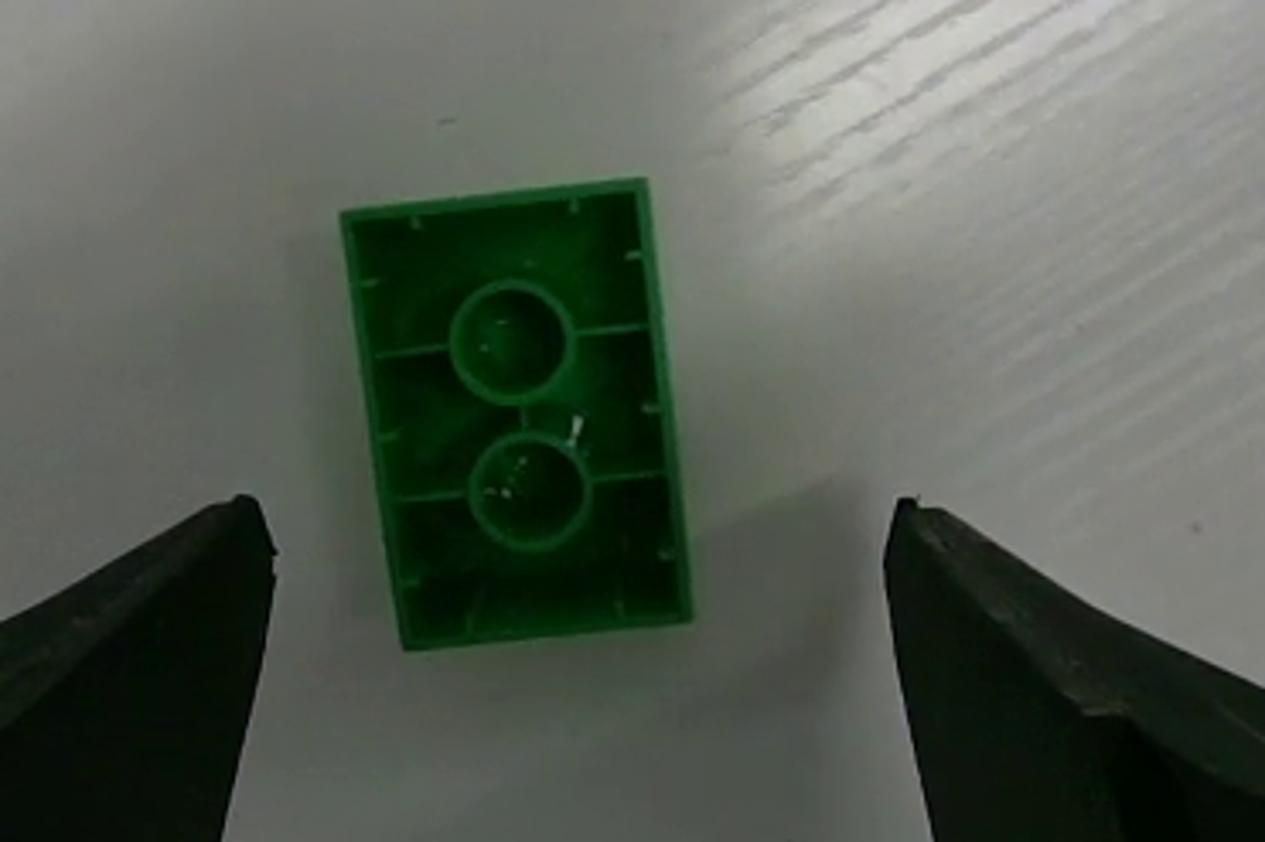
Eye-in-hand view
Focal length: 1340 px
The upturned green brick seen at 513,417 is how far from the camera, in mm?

142 millimetres.

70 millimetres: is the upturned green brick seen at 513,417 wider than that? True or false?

False.

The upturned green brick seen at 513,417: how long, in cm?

4.7 centimetres.

